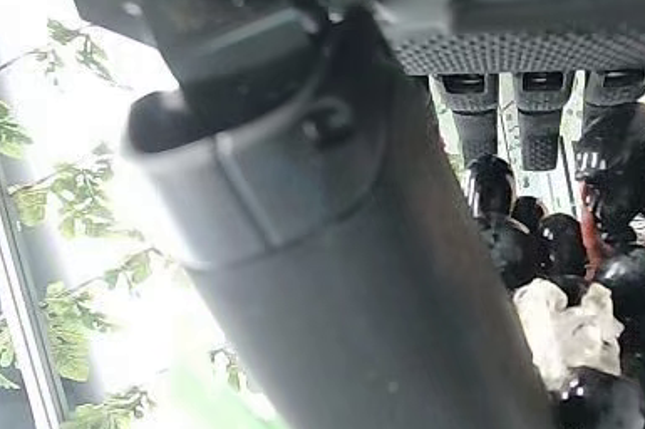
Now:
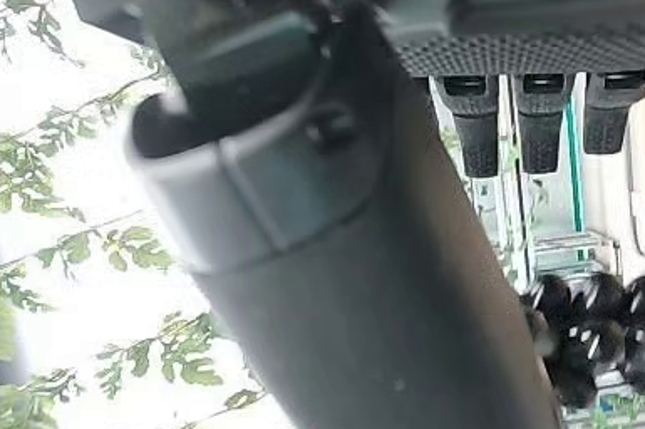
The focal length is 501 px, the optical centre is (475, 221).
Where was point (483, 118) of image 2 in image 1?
on the gripper
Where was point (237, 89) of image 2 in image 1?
on the gripper
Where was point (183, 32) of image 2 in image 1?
on the gripper
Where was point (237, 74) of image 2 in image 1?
on the gripper
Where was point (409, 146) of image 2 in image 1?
on the gripper
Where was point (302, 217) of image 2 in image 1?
on the gripper
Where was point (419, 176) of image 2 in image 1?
on the gripper
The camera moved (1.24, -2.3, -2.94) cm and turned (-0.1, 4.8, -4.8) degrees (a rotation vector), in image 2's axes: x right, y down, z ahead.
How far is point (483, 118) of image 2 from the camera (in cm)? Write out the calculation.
Match in image 1: it moves with the camera, so can't triangulate
Depth ≈ 16.0 cm
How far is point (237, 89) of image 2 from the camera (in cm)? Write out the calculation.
Match in image 1: it moves with the camera, so can't triangulate
Depth ≈ 5.3 cm
